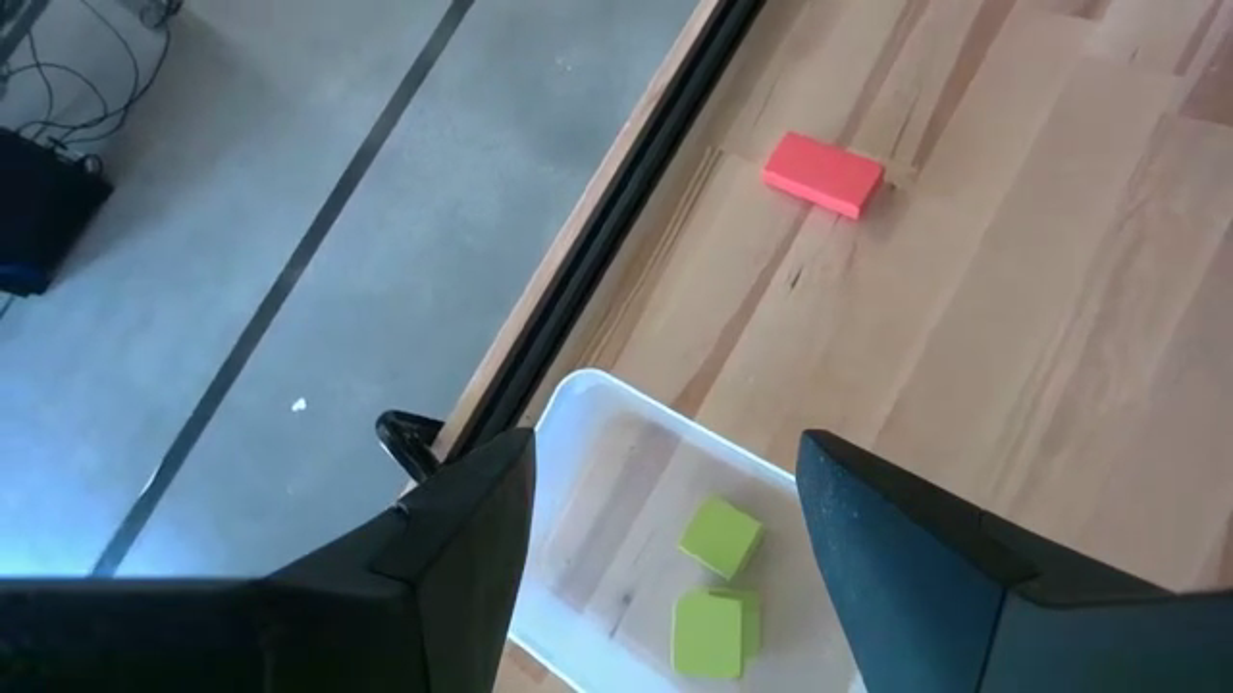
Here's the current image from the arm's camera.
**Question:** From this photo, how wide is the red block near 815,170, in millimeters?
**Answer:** 33

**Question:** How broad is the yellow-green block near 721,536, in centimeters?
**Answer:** 3.2

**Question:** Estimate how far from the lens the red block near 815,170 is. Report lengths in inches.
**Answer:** 13.8

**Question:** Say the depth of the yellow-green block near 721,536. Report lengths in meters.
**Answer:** 0.298

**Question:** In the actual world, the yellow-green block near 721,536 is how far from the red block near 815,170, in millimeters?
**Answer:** 208

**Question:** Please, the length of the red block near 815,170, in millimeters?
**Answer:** 60

